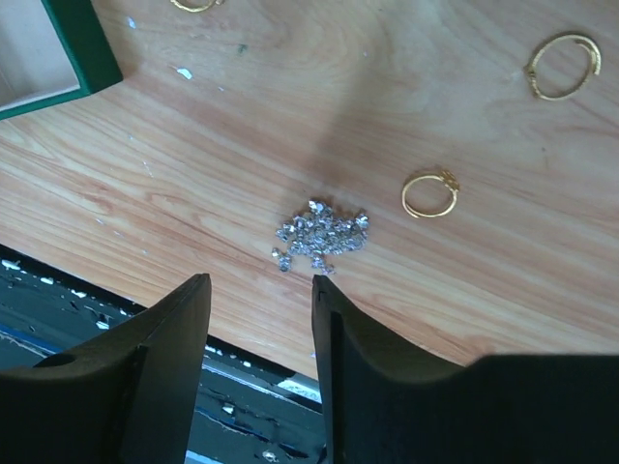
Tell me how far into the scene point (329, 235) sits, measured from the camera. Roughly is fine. around 19 centimetres
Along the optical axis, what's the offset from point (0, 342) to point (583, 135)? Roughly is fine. around -11 centimetres
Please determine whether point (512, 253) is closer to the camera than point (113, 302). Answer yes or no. yes
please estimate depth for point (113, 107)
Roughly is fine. around 17 centimetres
